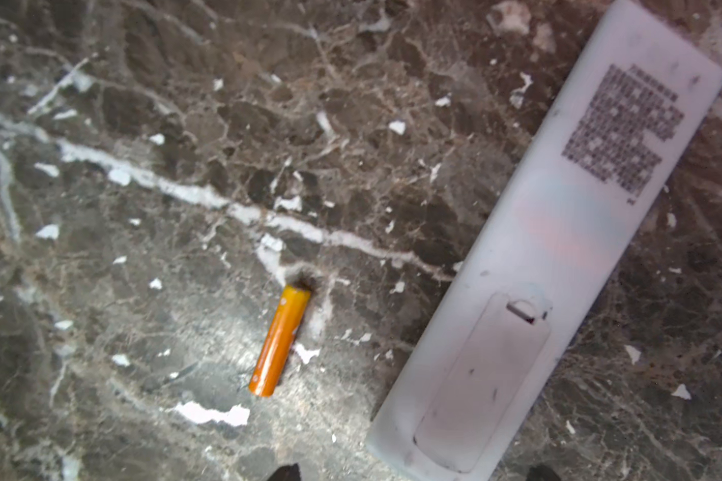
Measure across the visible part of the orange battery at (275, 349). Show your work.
Actual span ≈ 4.4 cm
Endpoints: (258, 396), (298, 288)
Span in the image = sqrt((298 - 258)^2 + (396 - 288)^2) = 115 px
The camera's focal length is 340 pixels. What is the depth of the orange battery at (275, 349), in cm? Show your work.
Distance from the camera = focal length * actual span / span in the image = 340 * 4.4 / 115 = 13.0 cm
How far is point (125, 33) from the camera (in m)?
0.131
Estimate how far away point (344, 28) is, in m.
0.132
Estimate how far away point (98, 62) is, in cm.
13.1
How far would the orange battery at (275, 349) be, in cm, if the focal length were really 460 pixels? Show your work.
Distance from the camera = focal length * actual span / span in the image = 460 * 4.4 / 115 = 17.6 cm
